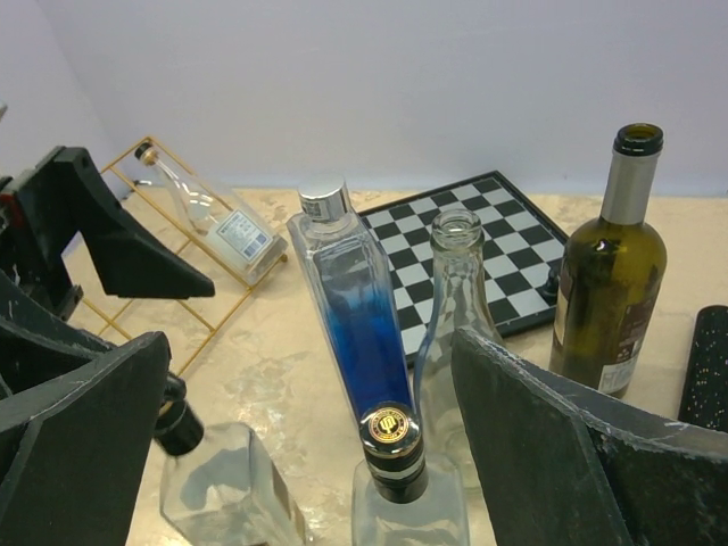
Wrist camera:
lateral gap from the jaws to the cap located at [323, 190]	right by 1 cm
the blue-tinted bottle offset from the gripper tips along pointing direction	17 cm
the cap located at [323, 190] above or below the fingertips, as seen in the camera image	above
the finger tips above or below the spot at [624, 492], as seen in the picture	above
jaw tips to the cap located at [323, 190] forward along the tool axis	19 cm
